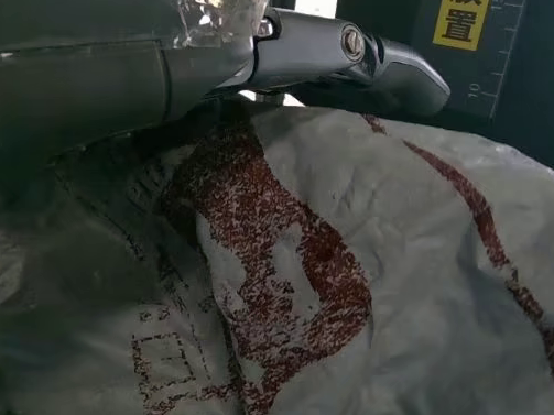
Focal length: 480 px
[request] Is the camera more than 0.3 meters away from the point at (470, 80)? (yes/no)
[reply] No
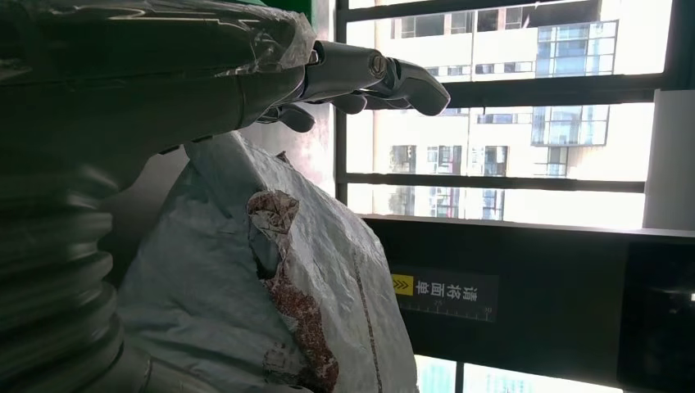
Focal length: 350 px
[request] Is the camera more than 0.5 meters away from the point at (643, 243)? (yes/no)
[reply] No
